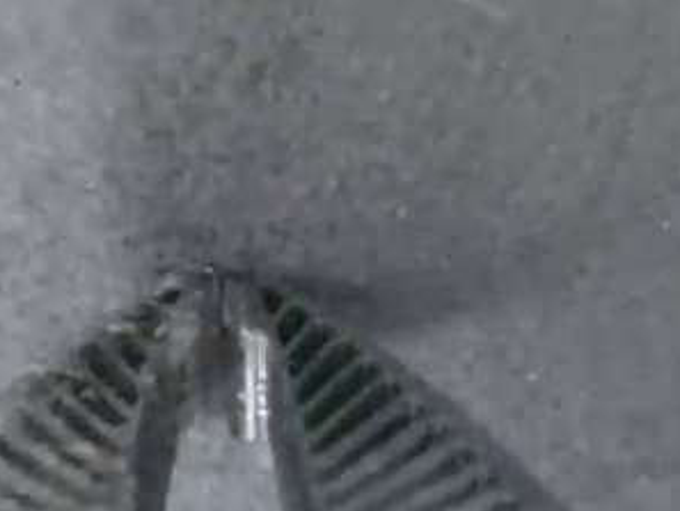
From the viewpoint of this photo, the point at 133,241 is 4 in away.
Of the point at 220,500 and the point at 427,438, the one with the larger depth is the point at 220,500.
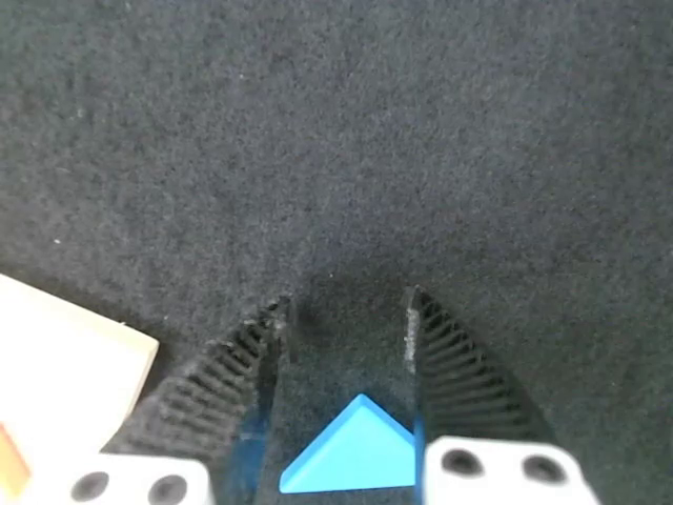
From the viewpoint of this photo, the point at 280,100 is 5 in away.
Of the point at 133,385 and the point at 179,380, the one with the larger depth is the point at 133,385.
